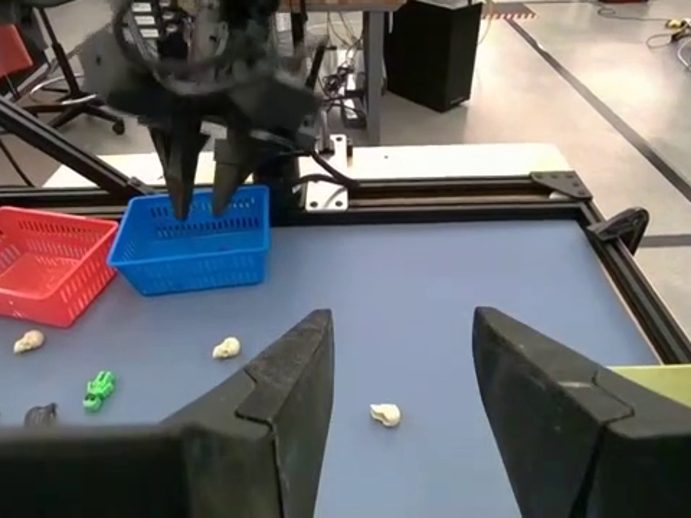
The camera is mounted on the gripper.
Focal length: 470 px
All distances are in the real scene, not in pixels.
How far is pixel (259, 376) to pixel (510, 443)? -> Taking depth into account, pixel (259, 376) and pixel (510, 443) are 4.8 cm apart.
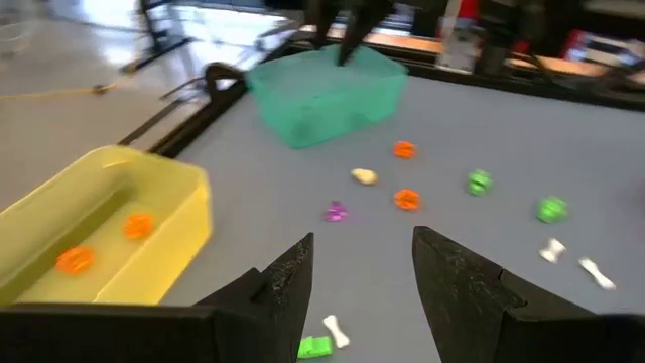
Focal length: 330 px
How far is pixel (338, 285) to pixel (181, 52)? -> Taking depth into account, pixel (338, 285) and pixel (181, 52) are 305.1 cm apart.
